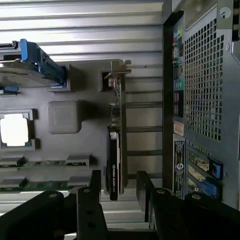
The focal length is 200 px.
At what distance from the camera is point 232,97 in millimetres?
163

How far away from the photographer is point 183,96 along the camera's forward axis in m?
0.267

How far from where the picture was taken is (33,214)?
0.082m

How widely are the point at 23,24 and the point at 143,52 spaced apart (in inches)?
7.67

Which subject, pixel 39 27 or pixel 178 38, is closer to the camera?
pixel 178 38

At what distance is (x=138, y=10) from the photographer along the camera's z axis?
1.007 ft

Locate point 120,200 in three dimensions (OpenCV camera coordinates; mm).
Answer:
(1, 137, 333)

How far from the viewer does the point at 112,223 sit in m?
0.337

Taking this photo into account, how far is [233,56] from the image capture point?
0.530 feet

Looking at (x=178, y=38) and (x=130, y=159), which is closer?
(x=178, y=38)

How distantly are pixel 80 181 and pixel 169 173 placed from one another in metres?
0.140

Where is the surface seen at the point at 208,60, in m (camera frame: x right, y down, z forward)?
(0.088, -0.059, 0.203)

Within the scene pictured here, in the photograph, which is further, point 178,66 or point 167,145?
point 167,145

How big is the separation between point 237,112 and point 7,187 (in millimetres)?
313

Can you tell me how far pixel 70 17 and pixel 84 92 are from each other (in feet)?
0.387

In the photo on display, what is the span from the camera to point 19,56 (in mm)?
150

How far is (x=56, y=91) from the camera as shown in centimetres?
27.1
